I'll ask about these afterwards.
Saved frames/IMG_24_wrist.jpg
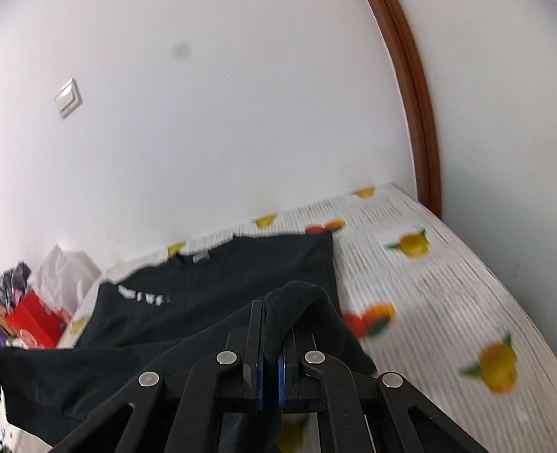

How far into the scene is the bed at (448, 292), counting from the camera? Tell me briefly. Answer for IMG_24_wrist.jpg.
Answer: Close to 26.7 centimetres.
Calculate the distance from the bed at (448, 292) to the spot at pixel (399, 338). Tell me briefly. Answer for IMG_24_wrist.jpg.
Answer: Looks like 9.8 centimetres.
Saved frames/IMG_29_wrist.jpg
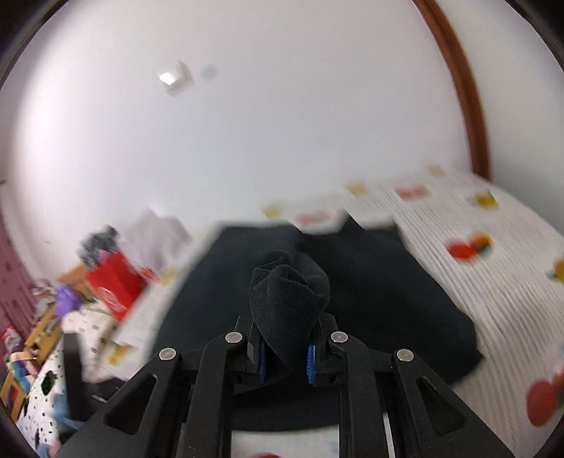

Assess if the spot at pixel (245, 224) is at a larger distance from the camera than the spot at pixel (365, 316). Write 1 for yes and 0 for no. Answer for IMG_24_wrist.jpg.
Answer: 1
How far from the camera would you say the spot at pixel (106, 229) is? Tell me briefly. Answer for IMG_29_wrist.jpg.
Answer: About 68.0 centimetres from the camera.
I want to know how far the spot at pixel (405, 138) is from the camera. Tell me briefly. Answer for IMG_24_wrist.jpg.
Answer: Looks like 52.6 centimetres.
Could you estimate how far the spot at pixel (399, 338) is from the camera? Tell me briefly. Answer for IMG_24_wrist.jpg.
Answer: Roughly 24.2 centimetres.
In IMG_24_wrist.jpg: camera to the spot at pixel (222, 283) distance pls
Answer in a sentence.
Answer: The depth is 40.9 centimetres.
